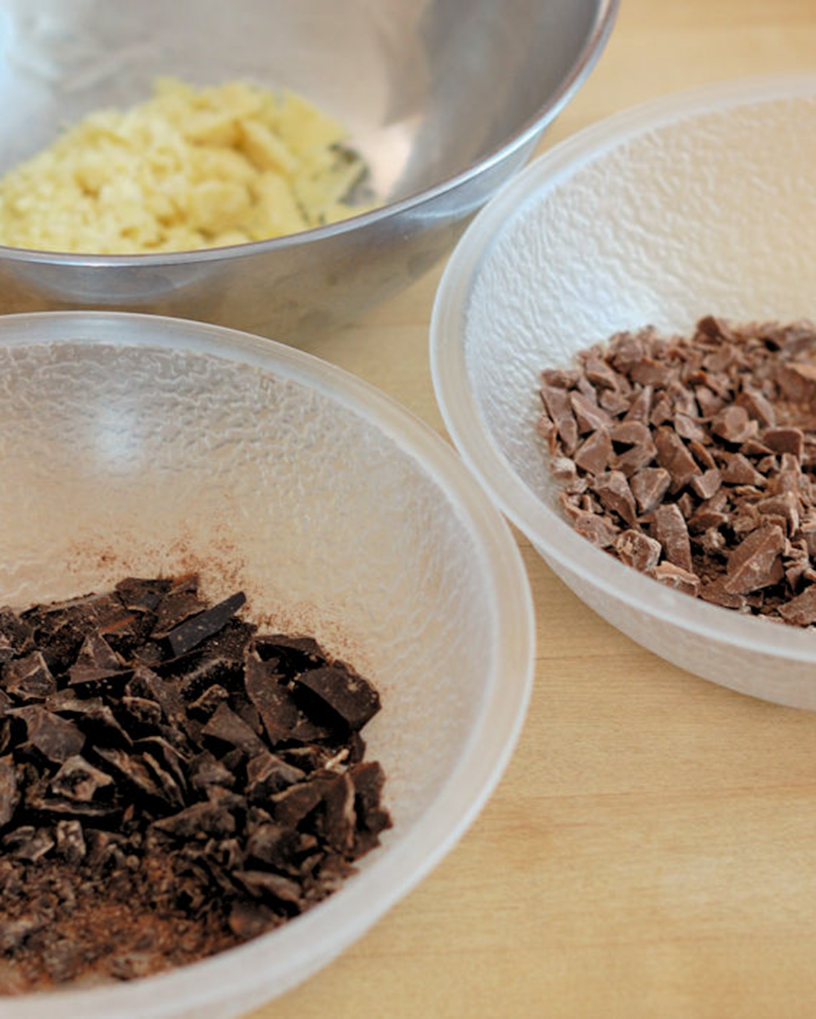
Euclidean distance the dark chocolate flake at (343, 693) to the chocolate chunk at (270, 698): 1.5 centimeters
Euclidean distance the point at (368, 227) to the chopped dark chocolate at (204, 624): 10.2 centimeters
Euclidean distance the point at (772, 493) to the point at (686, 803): 8.1 centimeters
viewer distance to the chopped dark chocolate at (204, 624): 37.5 centimeters
